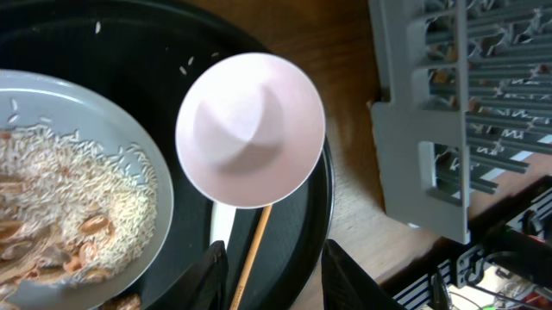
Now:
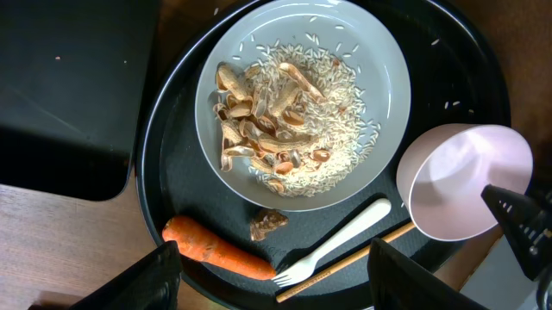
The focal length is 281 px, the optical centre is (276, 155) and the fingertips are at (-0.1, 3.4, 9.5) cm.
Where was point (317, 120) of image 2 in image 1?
[45, 203]
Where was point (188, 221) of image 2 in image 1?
out of view
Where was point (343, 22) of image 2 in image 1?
out of view
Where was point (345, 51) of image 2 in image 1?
[9, 115]
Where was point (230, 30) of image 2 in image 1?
out of view
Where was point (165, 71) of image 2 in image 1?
out of view
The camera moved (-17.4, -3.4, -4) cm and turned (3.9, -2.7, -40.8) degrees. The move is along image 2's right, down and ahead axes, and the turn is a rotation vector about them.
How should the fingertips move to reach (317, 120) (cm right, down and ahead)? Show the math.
Match in image 1: (45, 203)
Lens distortion: small
With the camera's turn undone = (45, 203) rotated by (-3.9, 2.7, 40.8) degrees = (84, 67)
Disparity in x = 84 - 317 = -233 px
Pixels from centre = 84 - 276 = -192 px
Depth = (focal length * move right - pixels from centre * move ahead) / disparity = (281 * (-17.4) - (-192) * (-4)) / (-233) = (-4889.4 - 768) / (-233) = -5657.4 / (-233) = 24.3 cm
Right of the camera = (x - centre x) * depth / focal length = (317 - 276) * 24.3 / 281 = 3.5 cm
Down from the camera = (y - centre y) * depth / focal length = (120 - 155) * 24.3 / 281 = -3.0 cm
Offset = (right, down, depth) - fingertips = (3.5, -3.0, 24.3) - (-0.1, 3.4, 9.5) = (3.6, -6.4, 14.8) cm
Would the fingertips close on that exact spot? no
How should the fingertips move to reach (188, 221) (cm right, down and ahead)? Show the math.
Match in image 1: out of view, so can't triangulate
Depth ≈ 26.6 cm
Right of the camera = (x - centre x) * depth / focal length = (188 - 276) * 26.6 / 281 = -8.3 cm
Down from the camera = (y - centre y) * depth / focal length = (221 - 155) * 26.6 / 281 = 6.2 cm
Offset = (right, down, depth) - fingertips = (-8.3, 6.2, 26.6) - (-0.1, 3.4, 9.5) = (-8.2, 2.8, 17.1) cm
Would the fingertips close on that exact spot? no
